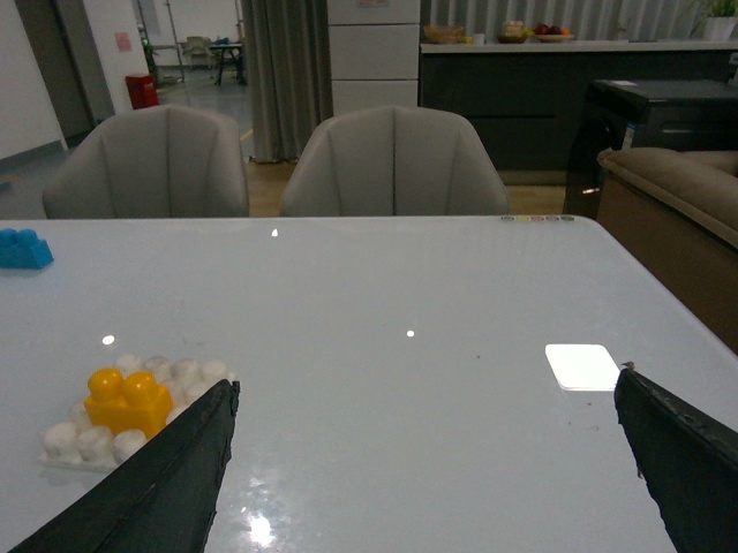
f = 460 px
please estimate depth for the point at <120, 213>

Roughly 102.4 cm

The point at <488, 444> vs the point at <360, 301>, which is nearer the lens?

The point at <488, 444>

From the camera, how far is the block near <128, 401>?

Roughly 38.8 cm

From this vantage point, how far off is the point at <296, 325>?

Roughly 57.8 cm

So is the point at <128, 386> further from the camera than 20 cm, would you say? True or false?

True

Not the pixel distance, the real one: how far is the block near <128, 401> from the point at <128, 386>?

Roughly 1.4 cm

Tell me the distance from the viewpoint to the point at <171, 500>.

Roughly 7.4 cm

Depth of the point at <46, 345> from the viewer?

Roughly 54.8 cm

